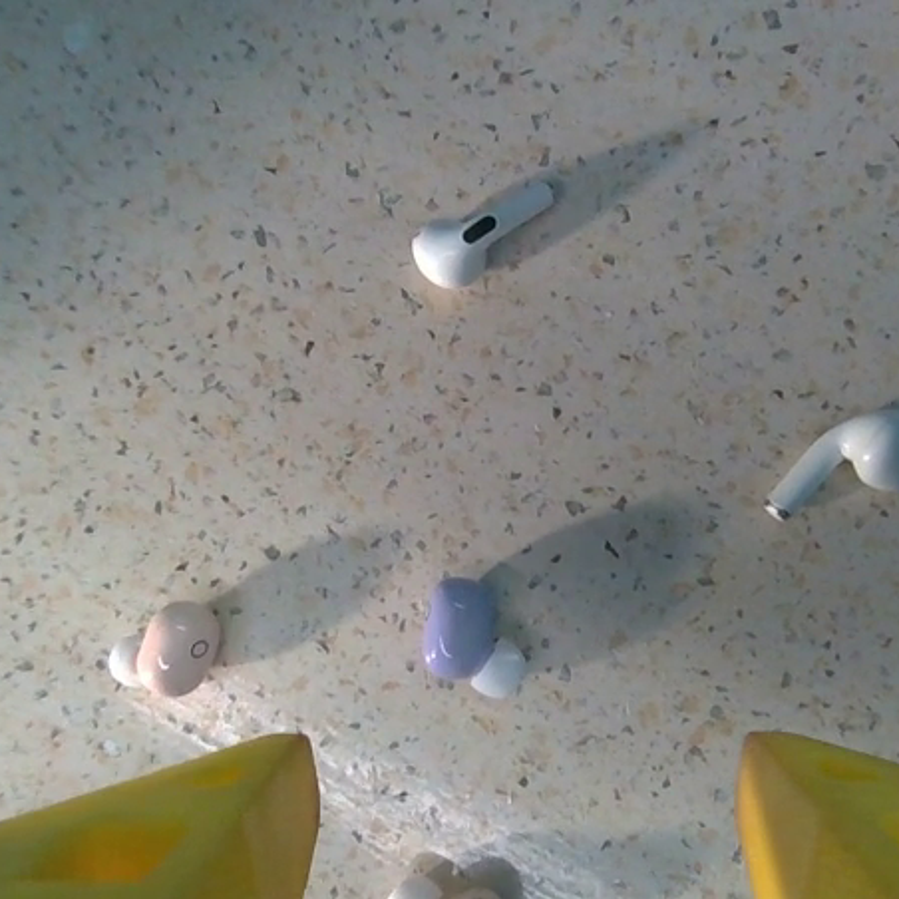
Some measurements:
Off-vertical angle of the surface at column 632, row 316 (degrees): 90°
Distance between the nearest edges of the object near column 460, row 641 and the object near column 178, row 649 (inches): 2.0 inches
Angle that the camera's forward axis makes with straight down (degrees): 14°
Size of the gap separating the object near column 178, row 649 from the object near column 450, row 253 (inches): 3.5 inches
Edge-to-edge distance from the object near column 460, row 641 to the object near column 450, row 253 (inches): 2.4 inches
